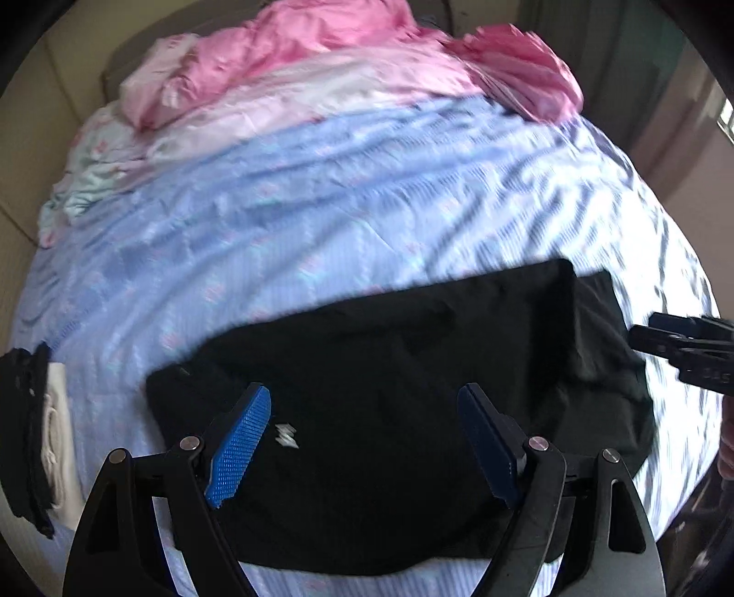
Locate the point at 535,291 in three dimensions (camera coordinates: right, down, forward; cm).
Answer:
(17.5, -2.0, 24.8)

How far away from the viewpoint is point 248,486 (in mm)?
178

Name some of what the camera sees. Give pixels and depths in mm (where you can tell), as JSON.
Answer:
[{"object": "crumpled pink quilt", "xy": [330, 60]}, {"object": "black pants", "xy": [390, 381], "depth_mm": 222}, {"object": "blue striped bed sheet", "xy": [321, 193], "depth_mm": 291}]

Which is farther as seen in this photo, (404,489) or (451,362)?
(451,362)

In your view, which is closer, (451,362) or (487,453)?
(487,453)

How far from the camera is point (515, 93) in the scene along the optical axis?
37.6 cm

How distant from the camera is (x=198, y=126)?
1.009 feet

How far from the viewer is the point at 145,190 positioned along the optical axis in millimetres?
325

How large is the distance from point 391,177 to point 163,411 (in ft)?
1.113

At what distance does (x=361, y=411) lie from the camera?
0.212 meters

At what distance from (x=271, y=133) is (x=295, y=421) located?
368mm

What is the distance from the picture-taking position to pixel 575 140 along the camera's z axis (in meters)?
0.390

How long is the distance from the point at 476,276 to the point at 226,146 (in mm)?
375

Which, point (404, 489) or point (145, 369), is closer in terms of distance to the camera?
point (404, 489)

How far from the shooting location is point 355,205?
0.291 metres

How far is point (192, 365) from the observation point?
7.97 inches

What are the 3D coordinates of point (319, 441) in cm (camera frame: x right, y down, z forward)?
(-3.3, 10.0, 19.8)

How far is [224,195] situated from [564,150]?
21.96 inches
